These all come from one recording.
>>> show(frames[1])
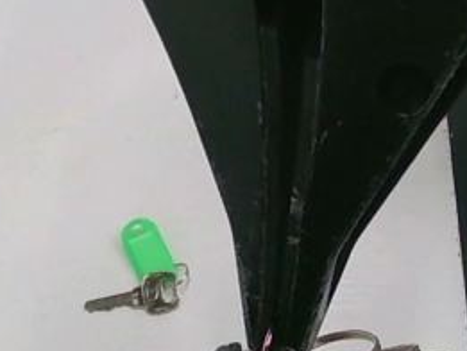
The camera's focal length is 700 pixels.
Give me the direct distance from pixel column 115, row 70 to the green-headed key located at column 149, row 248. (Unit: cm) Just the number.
16.7
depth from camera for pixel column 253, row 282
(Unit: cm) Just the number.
13.8
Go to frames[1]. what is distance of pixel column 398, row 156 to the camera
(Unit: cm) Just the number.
10.7
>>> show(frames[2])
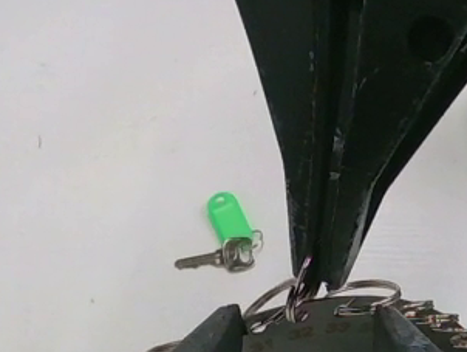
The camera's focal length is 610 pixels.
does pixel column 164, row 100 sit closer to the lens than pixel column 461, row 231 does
no
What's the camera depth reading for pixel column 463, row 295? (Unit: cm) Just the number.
36.4
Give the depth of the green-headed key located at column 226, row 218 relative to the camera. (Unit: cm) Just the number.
41.9
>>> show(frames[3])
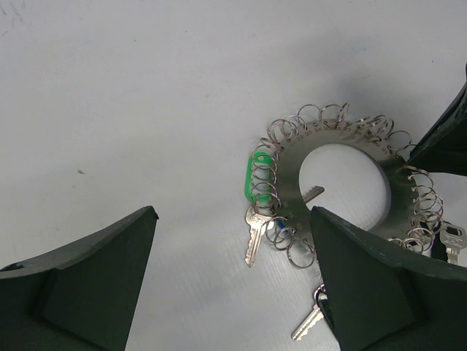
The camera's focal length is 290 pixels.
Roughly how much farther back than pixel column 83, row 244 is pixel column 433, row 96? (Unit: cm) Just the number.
20.5
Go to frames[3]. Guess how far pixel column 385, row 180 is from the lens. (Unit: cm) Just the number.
26.2
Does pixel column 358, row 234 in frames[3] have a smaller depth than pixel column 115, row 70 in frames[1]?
yes
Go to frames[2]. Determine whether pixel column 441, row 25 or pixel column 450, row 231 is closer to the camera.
pixel column 441, row 25
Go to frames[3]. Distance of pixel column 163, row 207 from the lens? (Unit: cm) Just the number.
23.6
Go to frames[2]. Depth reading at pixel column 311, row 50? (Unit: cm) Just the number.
11.4
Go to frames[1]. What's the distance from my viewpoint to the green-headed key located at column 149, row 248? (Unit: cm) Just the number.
40.5
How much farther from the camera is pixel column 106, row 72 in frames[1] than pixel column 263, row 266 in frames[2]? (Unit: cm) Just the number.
12.2
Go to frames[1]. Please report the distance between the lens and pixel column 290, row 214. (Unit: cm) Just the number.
12.5
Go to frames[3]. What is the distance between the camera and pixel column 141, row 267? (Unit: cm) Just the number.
12.9
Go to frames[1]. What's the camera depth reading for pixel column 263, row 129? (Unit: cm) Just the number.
11.3
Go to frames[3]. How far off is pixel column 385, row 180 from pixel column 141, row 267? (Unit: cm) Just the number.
22.8
